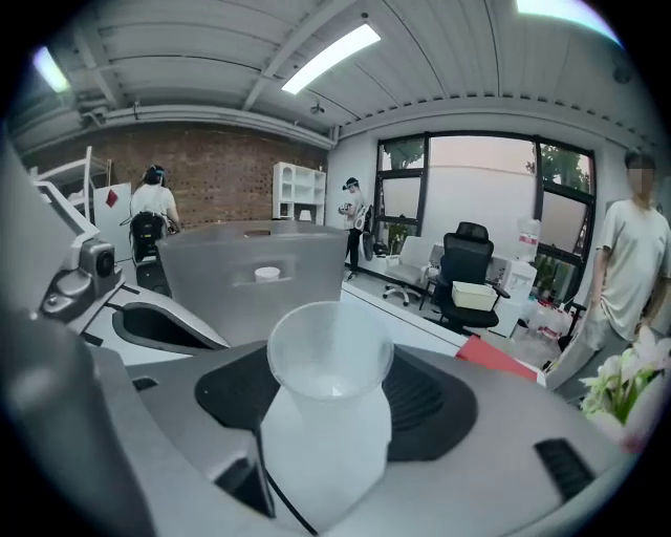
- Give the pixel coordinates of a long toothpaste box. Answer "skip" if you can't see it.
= skip
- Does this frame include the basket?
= yes
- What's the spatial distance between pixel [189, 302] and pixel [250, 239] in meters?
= 0.10
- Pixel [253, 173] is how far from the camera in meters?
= 2.25
